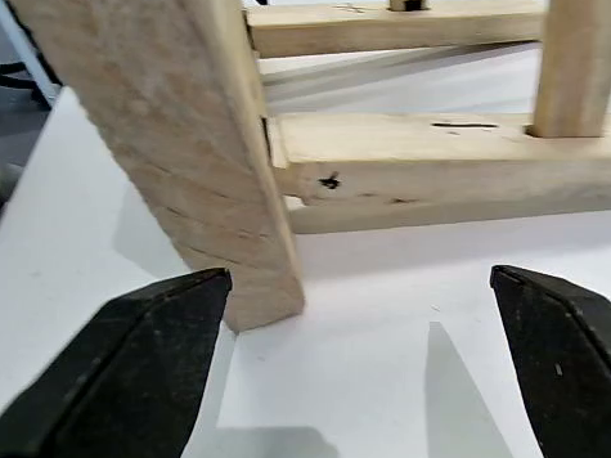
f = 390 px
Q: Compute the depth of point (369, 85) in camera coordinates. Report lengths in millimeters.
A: 259 millimeters
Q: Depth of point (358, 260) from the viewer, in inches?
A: 5.7 inches
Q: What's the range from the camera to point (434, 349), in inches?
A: 4.6 inches
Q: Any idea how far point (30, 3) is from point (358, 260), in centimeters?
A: 10.9 centimeters
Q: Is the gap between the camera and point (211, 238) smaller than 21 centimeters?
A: yes
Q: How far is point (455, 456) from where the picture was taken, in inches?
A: 3.7 inches
